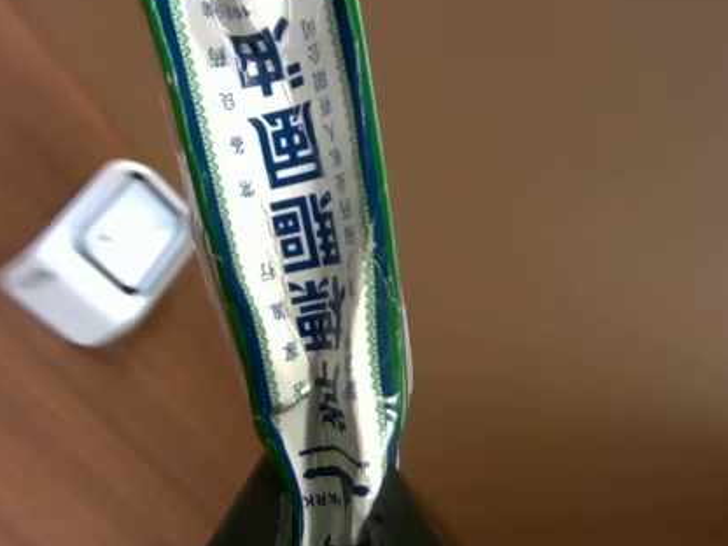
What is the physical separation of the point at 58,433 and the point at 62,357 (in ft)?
0.185

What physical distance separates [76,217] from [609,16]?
0.404m

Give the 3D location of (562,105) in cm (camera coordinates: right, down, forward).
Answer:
(15.4, -13.0, 44.9)

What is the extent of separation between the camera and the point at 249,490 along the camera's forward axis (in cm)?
7.3

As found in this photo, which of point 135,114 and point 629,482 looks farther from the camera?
point 629,482

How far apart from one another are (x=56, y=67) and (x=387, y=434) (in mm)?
555

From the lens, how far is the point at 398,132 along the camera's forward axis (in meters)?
0.489

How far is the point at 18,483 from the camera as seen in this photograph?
369 mm

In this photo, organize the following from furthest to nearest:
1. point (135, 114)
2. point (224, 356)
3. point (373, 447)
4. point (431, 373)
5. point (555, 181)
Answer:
1. point (431, 373)
2. point (224, 356)
3. point (135, 114)
4. point (555, 181)
5. point (373, 447)

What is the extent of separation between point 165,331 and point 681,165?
46.1 cm

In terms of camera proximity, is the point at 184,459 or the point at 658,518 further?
the point at 658,518

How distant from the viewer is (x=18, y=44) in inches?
18.58

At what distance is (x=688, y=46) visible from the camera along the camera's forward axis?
0.407 m

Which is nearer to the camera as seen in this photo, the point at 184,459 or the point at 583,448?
the point at 184,459

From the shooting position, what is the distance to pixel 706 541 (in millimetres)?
751

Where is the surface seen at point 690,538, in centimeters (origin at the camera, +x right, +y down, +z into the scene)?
(41.4, 33.7, 75.5)

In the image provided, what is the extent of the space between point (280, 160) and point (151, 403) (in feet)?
1.518

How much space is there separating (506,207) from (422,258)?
9.7cm

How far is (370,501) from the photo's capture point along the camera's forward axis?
0.071 meters

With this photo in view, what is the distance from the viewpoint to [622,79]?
1.407 feet

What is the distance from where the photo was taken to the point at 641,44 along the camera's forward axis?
41.2cm

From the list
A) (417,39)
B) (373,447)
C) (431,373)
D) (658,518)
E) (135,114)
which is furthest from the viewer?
(658,518)

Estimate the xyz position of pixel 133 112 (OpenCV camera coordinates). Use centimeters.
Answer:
(-22.4, -15.5, 53.2)
